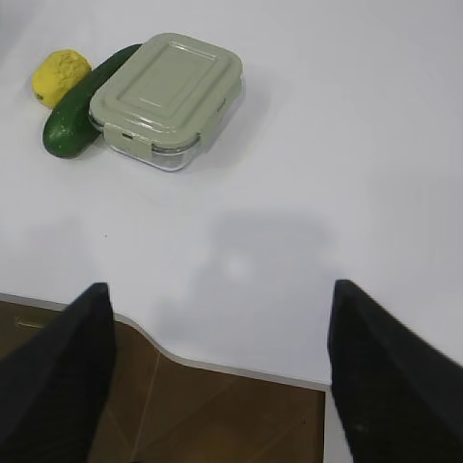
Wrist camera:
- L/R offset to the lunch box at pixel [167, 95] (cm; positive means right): -4.0
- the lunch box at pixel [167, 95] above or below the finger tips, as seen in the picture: above
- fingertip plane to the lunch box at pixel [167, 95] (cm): 31.8
